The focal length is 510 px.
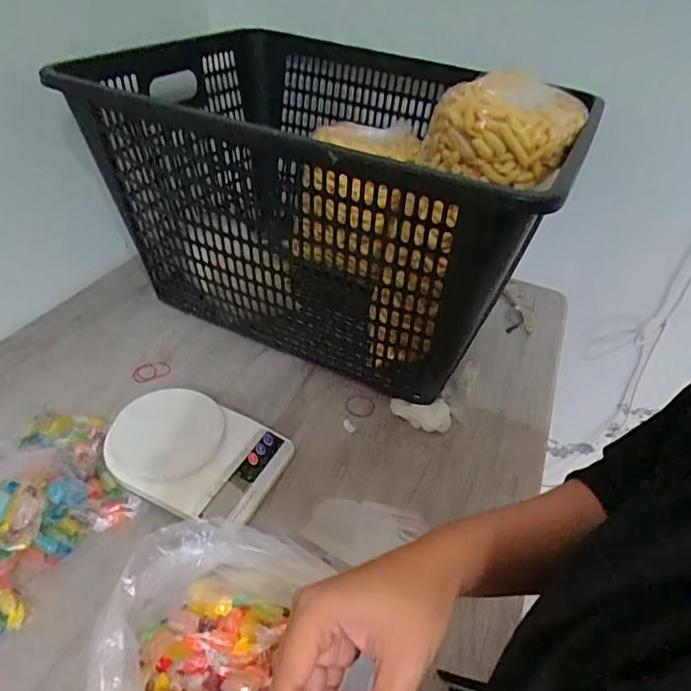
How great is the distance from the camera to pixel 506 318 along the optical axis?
804mm

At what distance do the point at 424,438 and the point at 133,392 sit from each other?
361 mm

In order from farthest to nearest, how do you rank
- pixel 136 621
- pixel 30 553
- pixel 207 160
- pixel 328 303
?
pixel 328 303 → pixel 207 160 → pixel 30 553 → pixel 136 621

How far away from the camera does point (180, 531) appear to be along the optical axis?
38.5 cm

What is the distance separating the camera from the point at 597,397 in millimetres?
1027

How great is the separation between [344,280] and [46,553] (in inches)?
14.76

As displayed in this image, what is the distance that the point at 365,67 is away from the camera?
81.1cm

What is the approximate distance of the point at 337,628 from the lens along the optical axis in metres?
0.238

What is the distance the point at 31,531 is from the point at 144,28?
120.2 cm

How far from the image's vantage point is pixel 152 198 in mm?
606

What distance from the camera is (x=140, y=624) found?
0.377 m

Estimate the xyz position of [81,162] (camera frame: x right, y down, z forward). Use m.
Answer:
(-0.364, -0.252, 0.710)

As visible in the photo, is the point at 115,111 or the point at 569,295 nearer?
the point at 115,111

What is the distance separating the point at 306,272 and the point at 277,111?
0.482 meters

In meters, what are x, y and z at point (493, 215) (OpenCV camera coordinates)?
(0.119, -0.104, 0.412)

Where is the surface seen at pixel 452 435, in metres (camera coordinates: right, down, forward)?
(0.129, 0.108, 0.618)

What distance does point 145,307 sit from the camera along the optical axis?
769 millimetres

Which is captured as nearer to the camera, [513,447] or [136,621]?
[136,621]

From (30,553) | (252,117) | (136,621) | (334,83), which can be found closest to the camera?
(136,621)

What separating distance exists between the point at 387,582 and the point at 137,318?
0.612 meters

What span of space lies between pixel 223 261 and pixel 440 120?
28.9cm

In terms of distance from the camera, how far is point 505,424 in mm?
639

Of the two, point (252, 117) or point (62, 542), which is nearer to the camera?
point (62, 542)
